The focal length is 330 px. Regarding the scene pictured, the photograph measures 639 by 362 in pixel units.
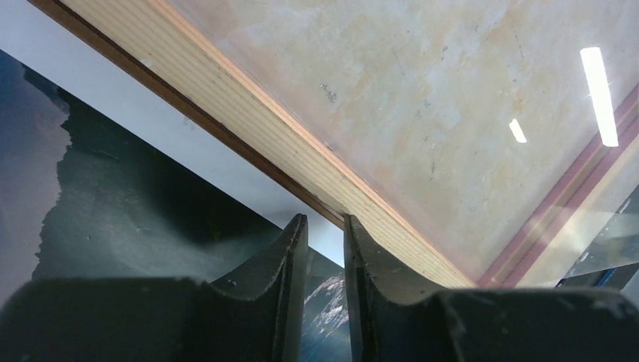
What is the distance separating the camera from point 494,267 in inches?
9.77

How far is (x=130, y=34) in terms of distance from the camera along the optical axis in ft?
0.33

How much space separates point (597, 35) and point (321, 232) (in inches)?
8.83

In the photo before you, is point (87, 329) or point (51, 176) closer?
point (87, 329)

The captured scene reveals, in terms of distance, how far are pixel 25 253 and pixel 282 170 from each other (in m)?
0.10

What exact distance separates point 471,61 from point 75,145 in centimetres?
18.5

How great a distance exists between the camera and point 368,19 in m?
0.14

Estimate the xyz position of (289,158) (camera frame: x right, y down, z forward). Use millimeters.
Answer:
(-15, -9, 138)

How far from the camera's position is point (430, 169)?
7.45 inches

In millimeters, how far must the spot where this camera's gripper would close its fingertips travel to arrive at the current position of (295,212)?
15

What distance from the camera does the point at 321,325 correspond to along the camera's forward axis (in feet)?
0.62

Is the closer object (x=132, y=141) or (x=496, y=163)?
(x=132, y=141)

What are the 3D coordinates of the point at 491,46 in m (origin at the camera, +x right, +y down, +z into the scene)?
(0.092, -0.074, 0.178)

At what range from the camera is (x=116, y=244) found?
12.6cm

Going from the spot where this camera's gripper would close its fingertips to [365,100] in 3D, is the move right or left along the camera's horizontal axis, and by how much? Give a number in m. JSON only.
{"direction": "right", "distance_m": 0.020}

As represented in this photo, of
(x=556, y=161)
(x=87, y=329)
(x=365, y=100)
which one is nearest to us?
(x=87, y=329)

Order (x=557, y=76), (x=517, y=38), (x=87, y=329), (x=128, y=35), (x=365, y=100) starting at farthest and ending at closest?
(x=557, y=76), (x=517, y=38), (x=365, y=100), (x=128, y=35), (x=87, y=329)

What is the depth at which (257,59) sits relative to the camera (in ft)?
0.43

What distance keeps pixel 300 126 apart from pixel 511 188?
17.1cm

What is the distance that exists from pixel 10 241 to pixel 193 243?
0.06 metres

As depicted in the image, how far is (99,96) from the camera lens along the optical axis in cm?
10.6

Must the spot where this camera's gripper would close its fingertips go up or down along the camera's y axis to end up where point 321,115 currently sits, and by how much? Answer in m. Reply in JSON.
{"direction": "up", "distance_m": 0.049}

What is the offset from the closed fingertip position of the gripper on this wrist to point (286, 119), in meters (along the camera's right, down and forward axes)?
(-0.015, -0.044, -0.018)

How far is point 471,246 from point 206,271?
17.8 centimetres

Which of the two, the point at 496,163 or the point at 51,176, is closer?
the point at 51,176

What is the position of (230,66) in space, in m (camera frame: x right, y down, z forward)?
(-0.035, -0.042, 0.120)

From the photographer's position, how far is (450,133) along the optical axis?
0.612 feet
